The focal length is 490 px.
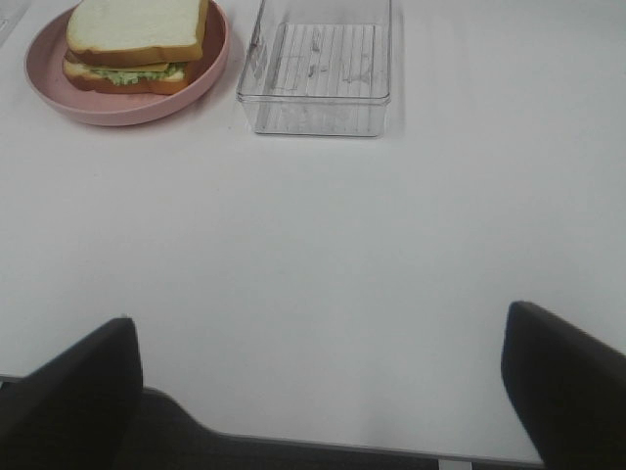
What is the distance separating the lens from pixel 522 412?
112mm

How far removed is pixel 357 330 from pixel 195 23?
1.046ft

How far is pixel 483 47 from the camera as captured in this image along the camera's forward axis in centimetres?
49.7

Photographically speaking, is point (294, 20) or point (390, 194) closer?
point (390, 194)

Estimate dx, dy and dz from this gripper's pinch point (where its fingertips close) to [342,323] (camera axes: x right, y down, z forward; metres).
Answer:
(0.020, 0.043, 0.223)

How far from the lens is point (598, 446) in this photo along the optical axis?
0.085 metres

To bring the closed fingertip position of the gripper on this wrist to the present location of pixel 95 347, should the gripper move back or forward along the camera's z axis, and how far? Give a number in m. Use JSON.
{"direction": "back", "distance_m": 0.021}

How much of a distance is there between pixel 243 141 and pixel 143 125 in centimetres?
10.0

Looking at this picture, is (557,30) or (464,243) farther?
(557,30)

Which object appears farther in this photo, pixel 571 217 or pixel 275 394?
pixel 571 217

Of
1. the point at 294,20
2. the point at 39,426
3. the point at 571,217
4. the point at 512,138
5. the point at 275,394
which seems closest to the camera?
the point at 39,426

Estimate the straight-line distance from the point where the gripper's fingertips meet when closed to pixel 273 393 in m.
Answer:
0.218

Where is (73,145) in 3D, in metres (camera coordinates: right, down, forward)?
(-0.221, -0.066, 0.456)

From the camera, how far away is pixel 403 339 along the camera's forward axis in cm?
33.4

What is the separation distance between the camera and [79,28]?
1.528 ft

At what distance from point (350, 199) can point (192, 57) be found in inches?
8.06

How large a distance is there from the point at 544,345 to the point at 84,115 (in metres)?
0.442

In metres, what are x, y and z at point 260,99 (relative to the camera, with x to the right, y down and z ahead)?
(-0.045, -0.099, 0.413)

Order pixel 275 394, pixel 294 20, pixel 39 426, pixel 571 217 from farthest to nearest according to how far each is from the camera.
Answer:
1. pixel 294 20
2. pixel 571 217
3. pixel 275 394
4. pixel 39 426

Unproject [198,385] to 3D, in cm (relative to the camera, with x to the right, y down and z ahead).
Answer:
(-7.6, 11.1, 32.6)

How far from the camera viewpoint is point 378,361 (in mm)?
327

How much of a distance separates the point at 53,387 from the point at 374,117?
14.35 inches

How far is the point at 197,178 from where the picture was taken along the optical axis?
0.425m

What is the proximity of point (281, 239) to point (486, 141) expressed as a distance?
200 millimetres

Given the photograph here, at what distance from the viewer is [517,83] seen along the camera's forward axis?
465mm

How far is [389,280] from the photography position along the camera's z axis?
359 mm

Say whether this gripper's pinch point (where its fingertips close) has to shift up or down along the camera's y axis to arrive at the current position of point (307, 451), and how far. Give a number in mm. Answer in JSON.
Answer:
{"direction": "down", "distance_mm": 112}
